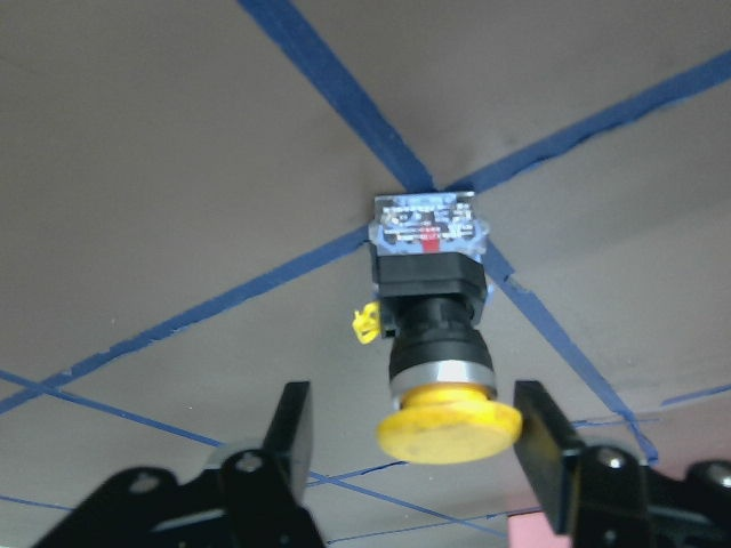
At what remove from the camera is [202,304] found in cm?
21.9

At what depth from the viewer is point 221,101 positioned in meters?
0.141

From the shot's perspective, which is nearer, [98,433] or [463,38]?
[463,38]

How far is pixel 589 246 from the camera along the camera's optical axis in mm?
197

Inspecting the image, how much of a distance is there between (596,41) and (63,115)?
0.455 ft

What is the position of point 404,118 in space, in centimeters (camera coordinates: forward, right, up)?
(14.7, 0.8, 4.2)

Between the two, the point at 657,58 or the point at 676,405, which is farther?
the point at 676,405

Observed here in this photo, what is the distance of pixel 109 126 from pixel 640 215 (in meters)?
0.169

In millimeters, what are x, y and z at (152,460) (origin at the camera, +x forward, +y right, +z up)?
(383, -160, -135)

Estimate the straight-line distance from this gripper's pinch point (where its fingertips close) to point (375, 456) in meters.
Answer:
0.254

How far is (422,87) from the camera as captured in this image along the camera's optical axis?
0.456 ft

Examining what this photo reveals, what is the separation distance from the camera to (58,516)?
50.6cm

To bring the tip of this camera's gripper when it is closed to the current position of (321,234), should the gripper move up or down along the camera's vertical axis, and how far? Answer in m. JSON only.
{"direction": "up", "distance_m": 0.052}

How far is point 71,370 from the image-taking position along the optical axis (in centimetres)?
26.5

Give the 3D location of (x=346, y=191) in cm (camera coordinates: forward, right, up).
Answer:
(16.9, -0.9, 2.6)

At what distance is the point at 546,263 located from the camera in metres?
0.205

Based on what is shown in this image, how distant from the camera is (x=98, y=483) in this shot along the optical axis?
0.422 m

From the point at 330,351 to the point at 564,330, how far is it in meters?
0.110

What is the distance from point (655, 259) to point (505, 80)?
0.109 metres

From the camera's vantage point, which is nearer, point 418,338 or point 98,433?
point 418,338

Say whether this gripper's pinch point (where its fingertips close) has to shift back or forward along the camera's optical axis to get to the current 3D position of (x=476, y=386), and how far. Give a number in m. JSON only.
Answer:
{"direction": "back", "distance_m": 0.027}

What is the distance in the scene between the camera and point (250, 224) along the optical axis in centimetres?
18.1

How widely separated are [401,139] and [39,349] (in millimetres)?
203

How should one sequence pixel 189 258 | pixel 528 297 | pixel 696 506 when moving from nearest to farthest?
pixel 696 506 < pixel 189 258 < pixel 528 297

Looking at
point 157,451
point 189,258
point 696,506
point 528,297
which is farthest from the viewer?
point 157,451

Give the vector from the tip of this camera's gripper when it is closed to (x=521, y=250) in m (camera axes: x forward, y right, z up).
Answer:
(0.038, 0.043, 0.047)

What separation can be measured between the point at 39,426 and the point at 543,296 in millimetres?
304
